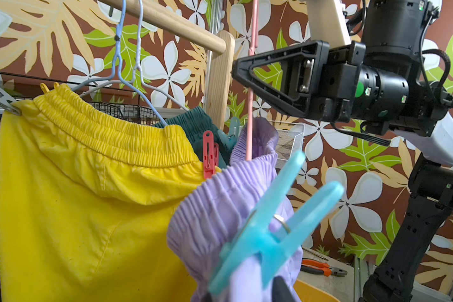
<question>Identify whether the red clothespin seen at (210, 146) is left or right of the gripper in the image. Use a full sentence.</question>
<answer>Compared with the jaws, the red clothespin seen at (210, 146) is off to the left.</answer>
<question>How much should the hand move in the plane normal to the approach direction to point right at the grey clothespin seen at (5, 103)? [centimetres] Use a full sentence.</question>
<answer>It's 35.3 cm left and 2.6 cm up in the gripper's frame.</answer>
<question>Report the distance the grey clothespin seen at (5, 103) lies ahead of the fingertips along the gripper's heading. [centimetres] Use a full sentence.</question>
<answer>To be level with the grey clothespin seen at (5, 103), the gripper must still advance 25.1 cm.</answer>
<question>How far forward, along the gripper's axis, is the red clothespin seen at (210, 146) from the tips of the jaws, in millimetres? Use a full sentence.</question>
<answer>Along the gripper's pointing direction, the red clothespin seen at (210, 146) lies ahead of the fingertips by 166 mm.</answer>
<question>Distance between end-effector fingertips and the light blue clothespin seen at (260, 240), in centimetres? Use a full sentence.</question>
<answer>The distance from the fingertips to the light blue clothespin seen at (260, 240) is 2.6 cm.</answer>
